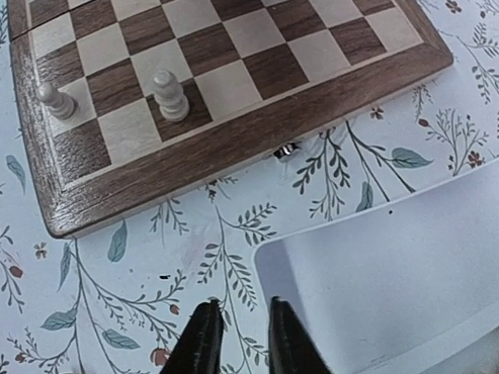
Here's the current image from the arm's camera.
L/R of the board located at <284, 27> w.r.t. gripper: right
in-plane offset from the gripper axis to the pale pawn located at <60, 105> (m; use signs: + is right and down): [-0.10, -0.03]
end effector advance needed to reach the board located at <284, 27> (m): 0.16
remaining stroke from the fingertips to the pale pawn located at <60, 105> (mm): 108
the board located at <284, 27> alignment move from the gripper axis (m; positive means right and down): [0.03, -0.06]
